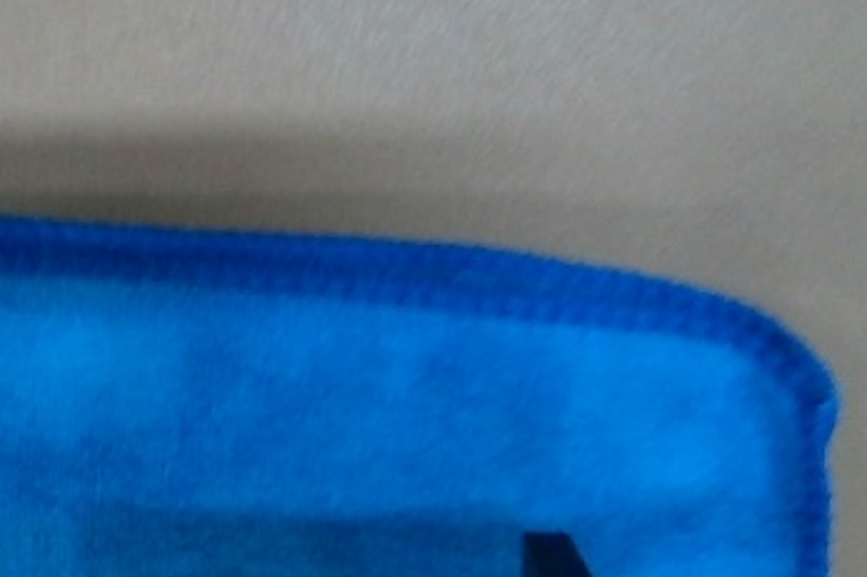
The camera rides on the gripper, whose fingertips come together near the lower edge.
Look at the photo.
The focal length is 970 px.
(1) Operator check: the towel located at 141,405 left or right of TCP?
Solution: Left.
